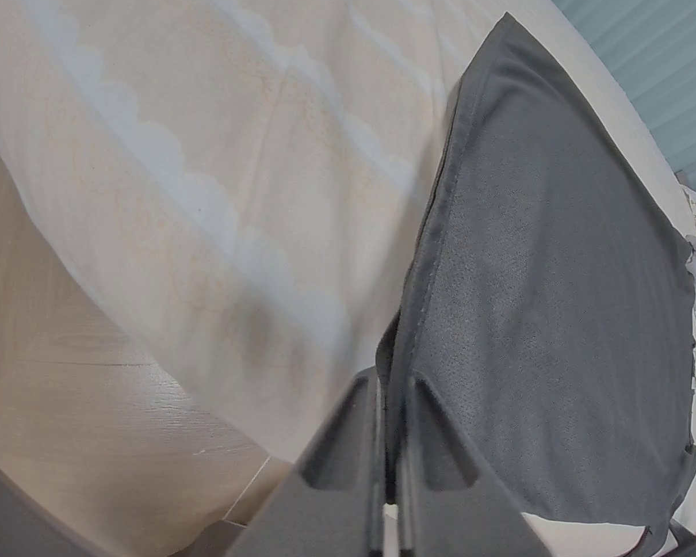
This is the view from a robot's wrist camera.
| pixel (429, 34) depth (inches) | 7 |
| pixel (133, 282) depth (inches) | 4 |
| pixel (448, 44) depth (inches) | 7 |
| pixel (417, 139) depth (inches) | 6 |
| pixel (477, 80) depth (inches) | 7 |
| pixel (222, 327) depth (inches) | 4 |
